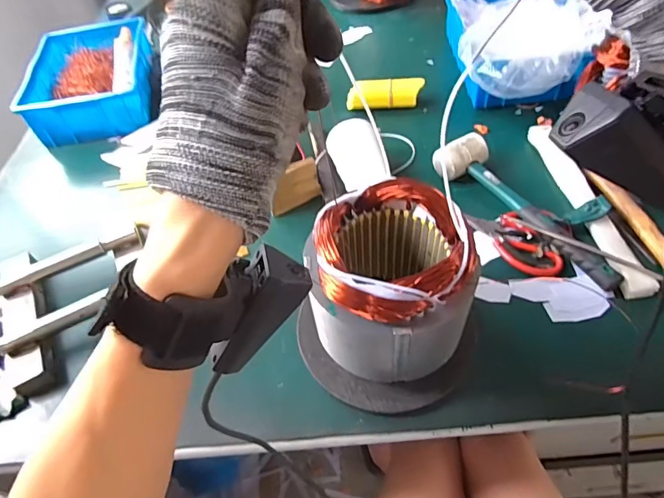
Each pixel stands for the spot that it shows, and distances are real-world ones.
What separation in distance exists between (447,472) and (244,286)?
523 mm

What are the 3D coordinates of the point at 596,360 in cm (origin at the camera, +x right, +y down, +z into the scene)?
(28.3, 12.0, 48.0)

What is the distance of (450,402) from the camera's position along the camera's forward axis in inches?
18.32

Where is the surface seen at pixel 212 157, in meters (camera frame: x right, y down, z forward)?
(-0.045, -0.035, 0.169)

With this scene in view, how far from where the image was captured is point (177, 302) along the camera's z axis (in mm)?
185

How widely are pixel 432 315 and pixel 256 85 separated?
10.42 inches

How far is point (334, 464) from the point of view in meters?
1.08

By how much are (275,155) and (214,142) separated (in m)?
0.02

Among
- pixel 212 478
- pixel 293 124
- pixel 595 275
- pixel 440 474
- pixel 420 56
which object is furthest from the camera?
pixel 212 478

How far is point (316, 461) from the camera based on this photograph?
1.09 metres

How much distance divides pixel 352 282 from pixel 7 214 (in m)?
0.66

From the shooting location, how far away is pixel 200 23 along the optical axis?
0.17 meters

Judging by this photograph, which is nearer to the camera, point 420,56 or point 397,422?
point 397,422

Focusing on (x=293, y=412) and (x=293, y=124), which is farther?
(x=293, y=412)

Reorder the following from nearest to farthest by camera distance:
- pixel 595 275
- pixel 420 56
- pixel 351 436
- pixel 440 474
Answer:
pixel 351 436 < pixel 595 275 < pixel 440 474 < pixel 420 56

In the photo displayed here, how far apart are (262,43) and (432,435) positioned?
0.41 meters

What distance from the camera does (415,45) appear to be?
0.91 metres

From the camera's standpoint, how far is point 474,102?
0.74 meters

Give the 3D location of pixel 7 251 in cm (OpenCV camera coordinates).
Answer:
(-50.2, 0.3, 69.5)

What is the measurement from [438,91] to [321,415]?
1.925 feet

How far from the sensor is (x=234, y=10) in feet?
0.57

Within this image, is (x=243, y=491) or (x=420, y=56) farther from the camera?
(x=243, y=491)

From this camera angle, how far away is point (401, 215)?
1.435 feet
